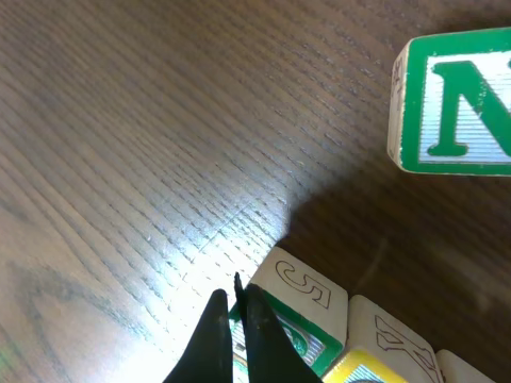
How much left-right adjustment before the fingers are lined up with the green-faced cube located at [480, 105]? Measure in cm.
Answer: From here, 5.1 cm right.
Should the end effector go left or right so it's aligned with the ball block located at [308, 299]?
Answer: Should be right.
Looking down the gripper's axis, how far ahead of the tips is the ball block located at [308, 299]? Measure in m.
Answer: The ball block located at [308, 299]: 0.005 m.
